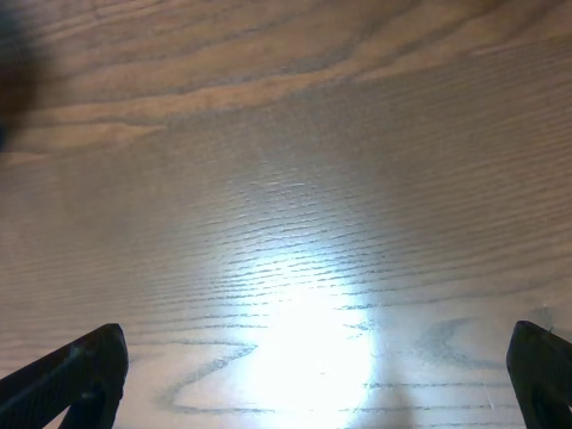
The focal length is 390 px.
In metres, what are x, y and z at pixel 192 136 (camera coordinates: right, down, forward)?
(-0.067, -0.057, 0.287)

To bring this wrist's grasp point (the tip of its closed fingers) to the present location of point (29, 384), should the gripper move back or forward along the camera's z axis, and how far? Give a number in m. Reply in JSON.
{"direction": "back", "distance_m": 0.025}

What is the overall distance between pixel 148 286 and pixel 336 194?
0.171m

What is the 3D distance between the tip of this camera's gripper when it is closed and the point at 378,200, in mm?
190

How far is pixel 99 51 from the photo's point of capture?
0.940ft

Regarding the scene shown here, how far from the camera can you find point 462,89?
0.796 feet

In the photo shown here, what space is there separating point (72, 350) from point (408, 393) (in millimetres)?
282

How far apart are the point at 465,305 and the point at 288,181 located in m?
0.157

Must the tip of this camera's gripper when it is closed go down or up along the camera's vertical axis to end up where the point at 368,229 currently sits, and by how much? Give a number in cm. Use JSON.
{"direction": "up", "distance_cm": 2.4}

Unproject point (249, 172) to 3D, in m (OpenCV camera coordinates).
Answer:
(-0.026, -0.031, 0.284)

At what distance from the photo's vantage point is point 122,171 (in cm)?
30.4

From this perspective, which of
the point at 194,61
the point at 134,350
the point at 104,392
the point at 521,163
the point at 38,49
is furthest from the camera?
the point at 134,350

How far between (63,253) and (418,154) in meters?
0.292

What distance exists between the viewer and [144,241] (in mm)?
314

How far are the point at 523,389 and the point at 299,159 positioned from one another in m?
0.211

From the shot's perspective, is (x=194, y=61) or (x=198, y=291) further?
(x=198, y=291)

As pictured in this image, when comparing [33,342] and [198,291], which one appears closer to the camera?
[198,291]

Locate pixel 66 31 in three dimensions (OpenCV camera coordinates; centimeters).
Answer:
(-15.8, -13.2, 28.8)

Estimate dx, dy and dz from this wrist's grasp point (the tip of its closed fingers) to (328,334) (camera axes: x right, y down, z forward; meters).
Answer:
(0.027, 0.059, 0.205)

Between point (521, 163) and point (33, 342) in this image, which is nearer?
point (521, 163)

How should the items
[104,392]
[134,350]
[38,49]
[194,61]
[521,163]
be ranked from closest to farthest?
1. [104,392]
2. [521,163]
3. [194,61]
4. [38,49]
5. [134,350]

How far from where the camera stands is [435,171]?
0.257m

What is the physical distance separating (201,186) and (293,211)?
0.072 m

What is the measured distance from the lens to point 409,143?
0.844ft

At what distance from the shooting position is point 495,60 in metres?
0.235

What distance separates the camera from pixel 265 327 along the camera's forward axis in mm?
310

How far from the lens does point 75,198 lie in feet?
1.043
